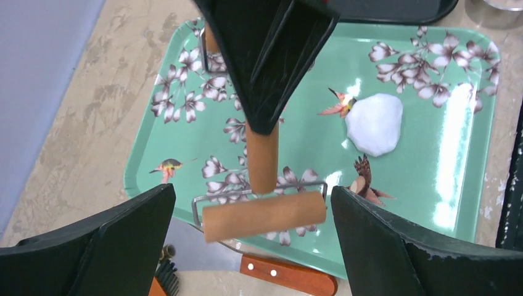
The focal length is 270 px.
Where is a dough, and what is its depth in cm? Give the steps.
Position in the image: (374, 122)
Opposite edges: (369, 155), (376, 93)
Apparent size = √((376 − 369)² + (155 − 93)²) = 62 px
True size ≈ 7.2 cm
Depth = focal length × true size ÷ apparent size = 270 × 7.2 ÷ 62 = 31.4 cm
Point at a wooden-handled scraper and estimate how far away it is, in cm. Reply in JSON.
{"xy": [287, 274], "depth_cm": 30.1}
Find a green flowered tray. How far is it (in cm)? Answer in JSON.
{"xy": [309, 139], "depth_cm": 34.2}
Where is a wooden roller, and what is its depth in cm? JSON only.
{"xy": [264, 214], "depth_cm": 21.3}
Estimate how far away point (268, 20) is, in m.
0.132
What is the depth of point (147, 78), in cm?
45.4
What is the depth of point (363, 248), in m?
0.100
